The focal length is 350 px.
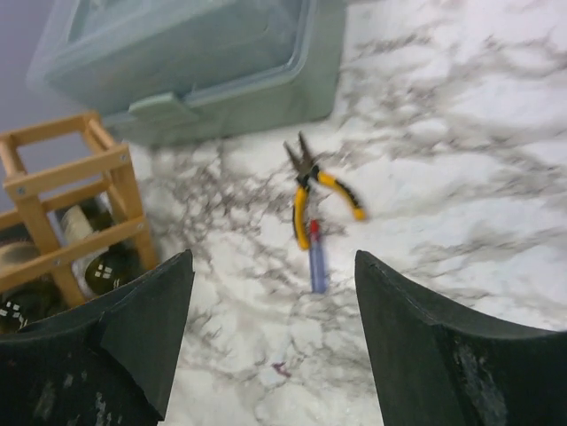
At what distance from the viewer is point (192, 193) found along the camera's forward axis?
0.56 metres

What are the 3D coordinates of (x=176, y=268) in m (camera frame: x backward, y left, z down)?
(-0.129, 0.041, 0.020)

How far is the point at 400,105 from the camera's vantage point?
16.08 inches

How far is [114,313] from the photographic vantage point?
85 mm

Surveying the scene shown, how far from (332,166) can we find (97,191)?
361mm

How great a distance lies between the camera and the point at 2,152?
1.290 ft

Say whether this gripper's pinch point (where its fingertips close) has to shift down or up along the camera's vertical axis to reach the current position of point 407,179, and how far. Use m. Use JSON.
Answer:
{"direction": "up", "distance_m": 0.059}

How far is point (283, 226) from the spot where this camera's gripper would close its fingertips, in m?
0.30

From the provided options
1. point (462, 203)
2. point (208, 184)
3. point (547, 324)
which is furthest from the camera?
point (208, 184)

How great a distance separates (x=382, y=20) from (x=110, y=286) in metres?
0.50

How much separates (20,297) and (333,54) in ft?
1.58

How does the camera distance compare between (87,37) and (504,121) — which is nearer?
(504,121)

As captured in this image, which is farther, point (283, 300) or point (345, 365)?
point (283, 300)

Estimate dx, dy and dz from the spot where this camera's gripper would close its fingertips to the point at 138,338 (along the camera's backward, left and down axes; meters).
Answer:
(0.053, 0.035, 0.015)

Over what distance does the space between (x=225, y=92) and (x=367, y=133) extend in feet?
0.58

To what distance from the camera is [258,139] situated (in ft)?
1.69

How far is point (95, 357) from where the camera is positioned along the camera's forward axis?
7.5cm

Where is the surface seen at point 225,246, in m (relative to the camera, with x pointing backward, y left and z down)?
(-0.489, 0.085, 0.043)

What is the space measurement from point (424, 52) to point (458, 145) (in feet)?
0.44

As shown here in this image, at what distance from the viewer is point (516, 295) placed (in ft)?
0.98

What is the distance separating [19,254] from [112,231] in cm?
12.5

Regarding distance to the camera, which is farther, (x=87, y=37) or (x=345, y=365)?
(x=87, y=37)

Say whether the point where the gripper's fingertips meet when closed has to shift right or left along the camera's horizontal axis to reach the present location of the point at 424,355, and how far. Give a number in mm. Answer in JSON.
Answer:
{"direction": "right", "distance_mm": 35}

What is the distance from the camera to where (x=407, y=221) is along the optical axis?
1.201 feet

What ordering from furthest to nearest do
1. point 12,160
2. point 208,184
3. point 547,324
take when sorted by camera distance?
point 208,184 > point 12,160 > point 547,324

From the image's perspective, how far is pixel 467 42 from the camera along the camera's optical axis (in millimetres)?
388

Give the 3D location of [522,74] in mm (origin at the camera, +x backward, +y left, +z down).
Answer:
(-347, -239, -143)
